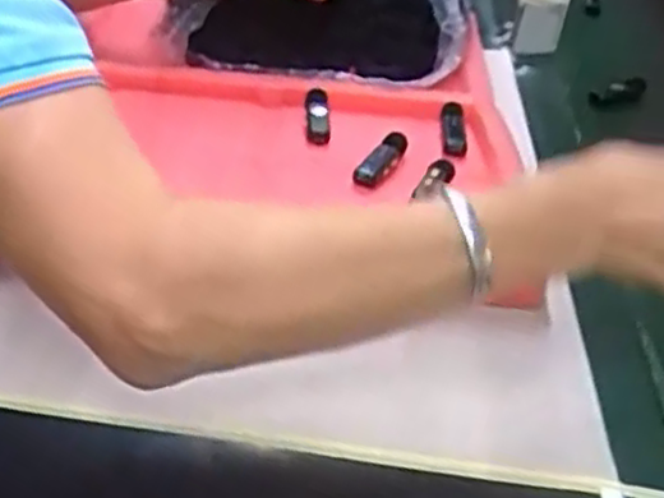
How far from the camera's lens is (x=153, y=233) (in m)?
0.357

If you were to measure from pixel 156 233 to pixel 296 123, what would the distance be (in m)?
0.353

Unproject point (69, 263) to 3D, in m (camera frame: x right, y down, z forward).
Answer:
(-0.106, 0.006, 0.362)

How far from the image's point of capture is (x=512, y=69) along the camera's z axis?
874mm

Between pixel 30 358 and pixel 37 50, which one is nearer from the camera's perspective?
pixel 37 50

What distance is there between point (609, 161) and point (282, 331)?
17.7 centimetres

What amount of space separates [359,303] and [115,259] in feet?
0.343

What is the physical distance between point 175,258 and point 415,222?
112 mm

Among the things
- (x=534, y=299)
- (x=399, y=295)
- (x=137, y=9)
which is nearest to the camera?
(x=399, y=295)

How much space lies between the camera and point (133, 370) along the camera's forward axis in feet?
1.239

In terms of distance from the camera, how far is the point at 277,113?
704mm

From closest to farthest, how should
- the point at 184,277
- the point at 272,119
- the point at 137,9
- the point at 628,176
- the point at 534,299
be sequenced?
the point at 184,277 < the point at 628,176 < the point at 534,299 < the point at 272,119 < the point at 137,9

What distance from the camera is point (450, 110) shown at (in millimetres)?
714

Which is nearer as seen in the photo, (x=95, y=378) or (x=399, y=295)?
(x=399, y=295)

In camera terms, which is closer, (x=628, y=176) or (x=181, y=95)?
(x=628, y=176)

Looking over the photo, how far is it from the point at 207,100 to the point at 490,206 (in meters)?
0.365

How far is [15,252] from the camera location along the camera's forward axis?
37.8 centimetres

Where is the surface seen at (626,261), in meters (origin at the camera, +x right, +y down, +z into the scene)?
(0.149, 0.006, 0.465)

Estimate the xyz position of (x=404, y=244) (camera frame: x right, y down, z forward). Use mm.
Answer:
(31, -2, 391)

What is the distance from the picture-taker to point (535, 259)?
0.439m

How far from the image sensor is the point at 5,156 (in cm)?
36.4

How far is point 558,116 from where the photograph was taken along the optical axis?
88.6 cm

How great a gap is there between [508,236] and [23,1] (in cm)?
23.9
